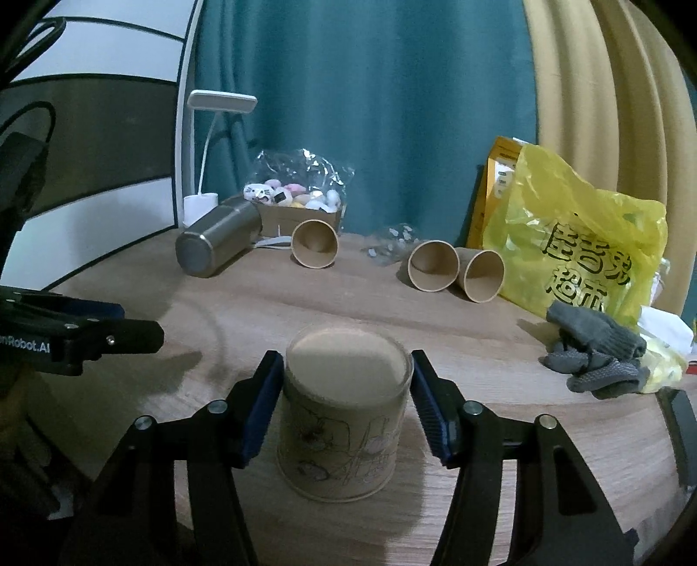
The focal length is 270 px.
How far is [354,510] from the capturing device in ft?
0.352

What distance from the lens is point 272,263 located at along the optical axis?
1.322 ft

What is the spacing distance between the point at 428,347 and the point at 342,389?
0.575ft

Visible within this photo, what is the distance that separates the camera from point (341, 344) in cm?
12.0

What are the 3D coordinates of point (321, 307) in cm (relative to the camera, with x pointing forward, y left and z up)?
(30.1, 2.8, -2.4)

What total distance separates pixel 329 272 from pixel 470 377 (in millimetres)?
246

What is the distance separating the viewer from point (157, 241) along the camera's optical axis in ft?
1.509

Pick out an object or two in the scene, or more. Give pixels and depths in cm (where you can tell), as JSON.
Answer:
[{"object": "yellow bag", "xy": [579, 247]}, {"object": "wooden table", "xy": [508, 385], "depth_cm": 19.7}, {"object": "brown paper cup", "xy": [343, 418], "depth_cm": 8.8}, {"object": "white lamp", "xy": [200, 209], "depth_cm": 54.5}, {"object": "steel tumbler", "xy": [217, 243], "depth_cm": 32.2}]

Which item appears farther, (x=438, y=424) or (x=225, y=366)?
(x=225, y=366)

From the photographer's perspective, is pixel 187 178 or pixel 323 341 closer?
pixel 323 341

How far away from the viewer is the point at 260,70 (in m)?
0.460

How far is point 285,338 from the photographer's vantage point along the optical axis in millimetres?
243

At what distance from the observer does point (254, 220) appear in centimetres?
41.6

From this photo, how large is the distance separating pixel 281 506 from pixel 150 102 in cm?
67.8

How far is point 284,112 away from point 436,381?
0.614m

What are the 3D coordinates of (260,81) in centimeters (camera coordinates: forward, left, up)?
(47.5, 20.3, 48.3)

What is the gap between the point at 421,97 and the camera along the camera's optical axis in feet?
1.442

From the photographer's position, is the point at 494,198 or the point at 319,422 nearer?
the point at 319,422
